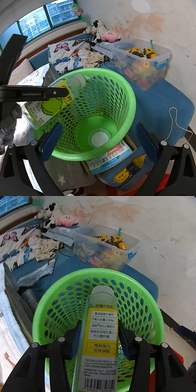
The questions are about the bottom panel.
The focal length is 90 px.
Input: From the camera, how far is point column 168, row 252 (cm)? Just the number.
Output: 47.7
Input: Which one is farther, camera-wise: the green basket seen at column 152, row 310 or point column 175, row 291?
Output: point column 175, row 291
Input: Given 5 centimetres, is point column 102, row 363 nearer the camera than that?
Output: No
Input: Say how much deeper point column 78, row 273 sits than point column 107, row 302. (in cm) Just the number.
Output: 8.1
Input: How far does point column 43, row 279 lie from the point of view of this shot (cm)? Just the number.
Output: 55.5
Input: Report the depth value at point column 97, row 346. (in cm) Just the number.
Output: 7.9
